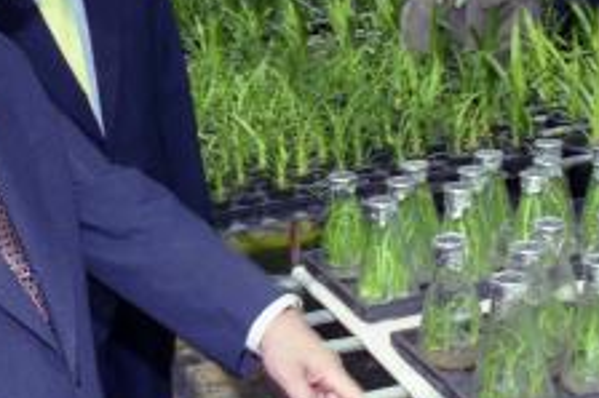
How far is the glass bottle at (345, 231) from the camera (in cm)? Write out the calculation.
Opposite edges: (343, 170), (342, 278)
Real size ~ 19.9 cm
Apparent size = sqrt((343 - 342)**2 + (278 - 170)**2) = 108 px
Focal length ~ 1030 px
Distance from the camera = focal length * real size / apparent size = 1030 * 19.9 / 108 = 189.8 cm
